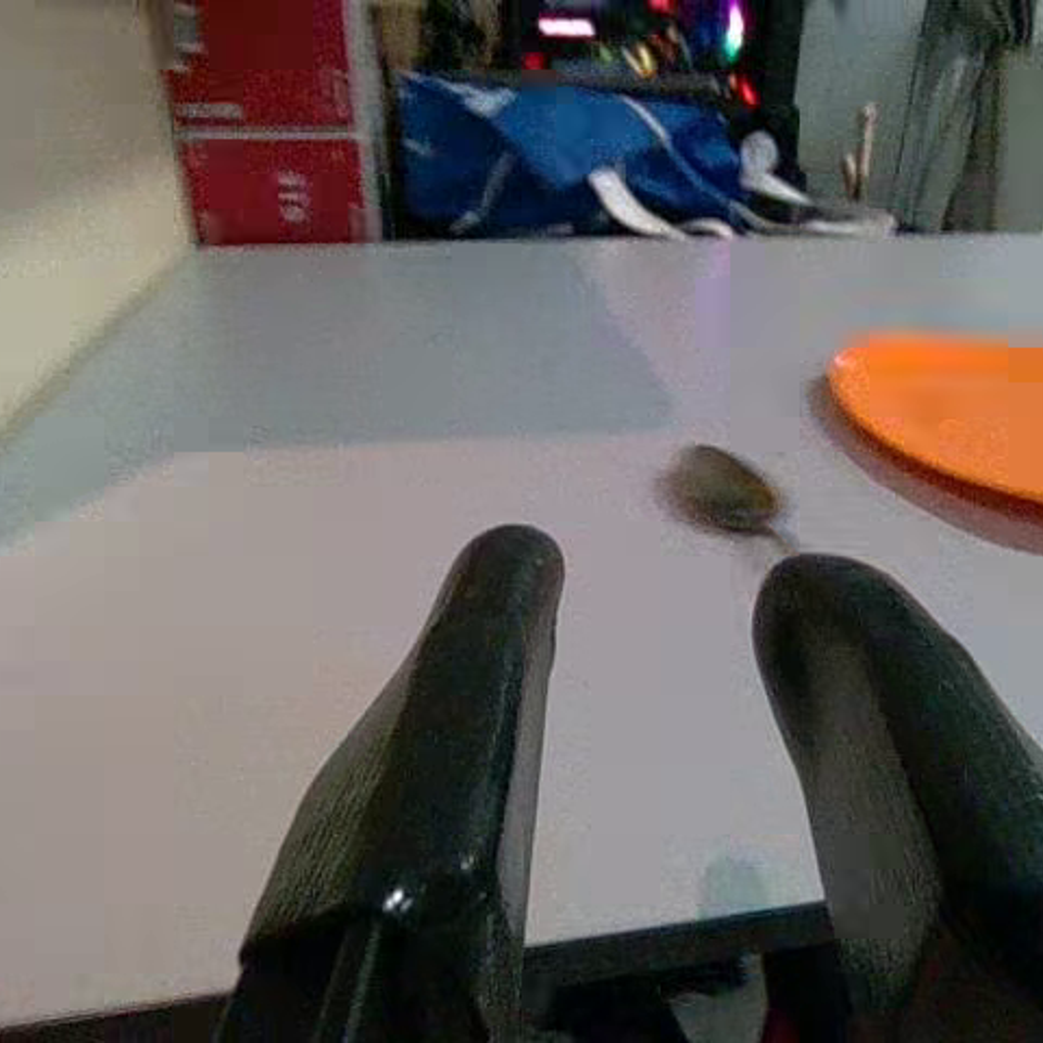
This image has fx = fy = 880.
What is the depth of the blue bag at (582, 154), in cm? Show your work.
Actual size ≈ 35.0 cm
Edges: (403, 154), (735, 154)
Size in the image = 735 − 403 = 332 px
Distance = focal length × actual size ÷ size in the image = 880 × 35.0 ÷ 332 = 92.8 cm
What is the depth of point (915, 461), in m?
0.406
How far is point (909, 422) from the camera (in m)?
0.434
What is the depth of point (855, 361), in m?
0.484
